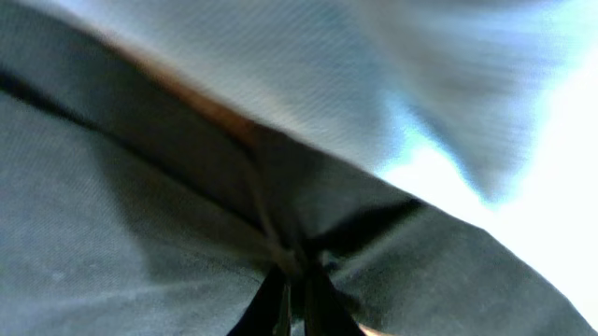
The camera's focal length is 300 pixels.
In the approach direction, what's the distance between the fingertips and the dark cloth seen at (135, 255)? ~0.6 cm
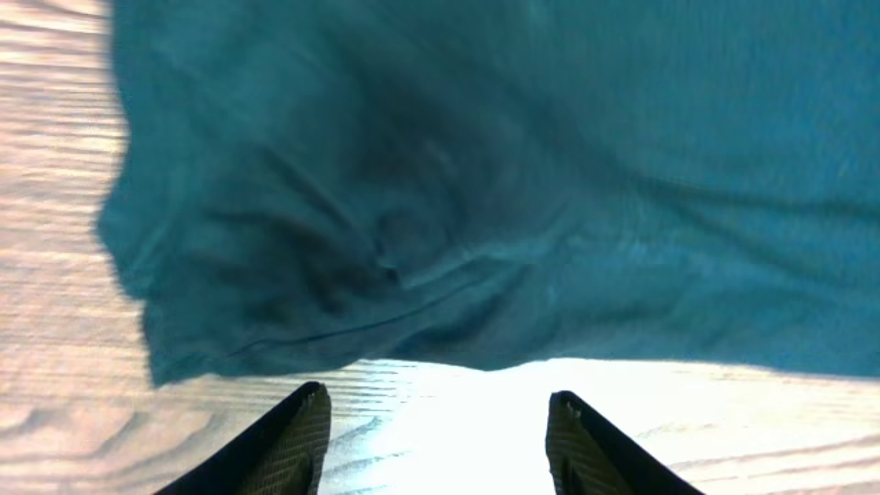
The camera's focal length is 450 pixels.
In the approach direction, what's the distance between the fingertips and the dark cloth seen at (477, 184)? ~8.3 cm
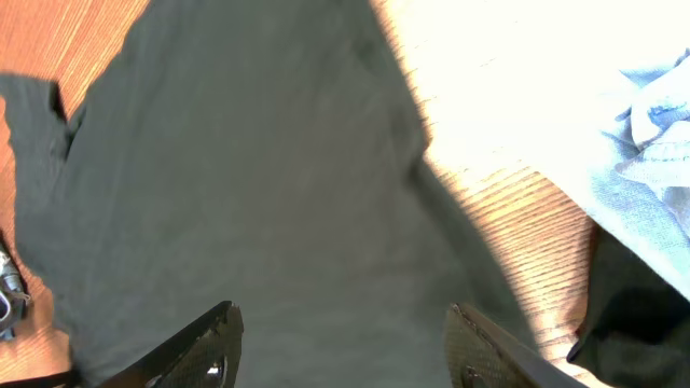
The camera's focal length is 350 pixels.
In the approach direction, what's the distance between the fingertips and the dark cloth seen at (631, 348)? ~4.0 cm
